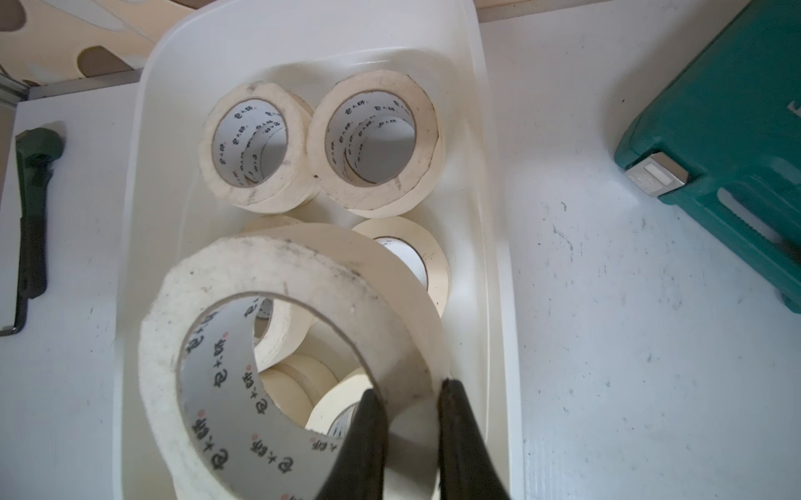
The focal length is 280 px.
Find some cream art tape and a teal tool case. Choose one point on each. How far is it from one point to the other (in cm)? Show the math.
Cream art tape: at (376, 141), depth ≈ 31.0 cm
Teal tool case: at (710, 146), depth ≈ 20.9 cm
Offset in the image plane ≈ 26.2 cm
Depth offset = 31.0 - 20.9 = 10.1 cm
Total distance = √(offset in the image plane² + depth offset²) = √(26.2² + 10.1²) = 28.1 cm
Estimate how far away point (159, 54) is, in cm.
27.7
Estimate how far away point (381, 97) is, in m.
0.246
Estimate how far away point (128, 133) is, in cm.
39.1
